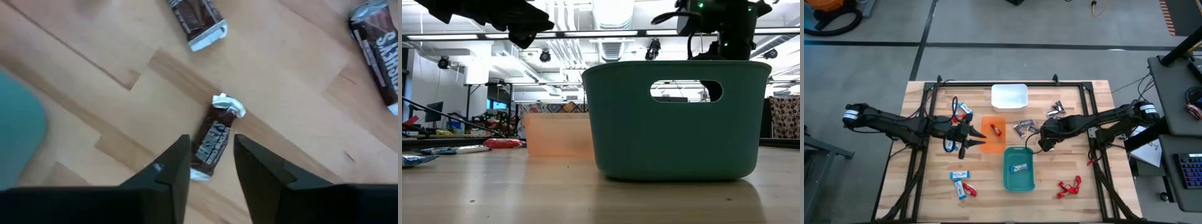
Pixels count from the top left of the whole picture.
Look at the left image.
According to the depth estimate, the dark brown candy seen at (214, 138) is 15.6cm from the camera.
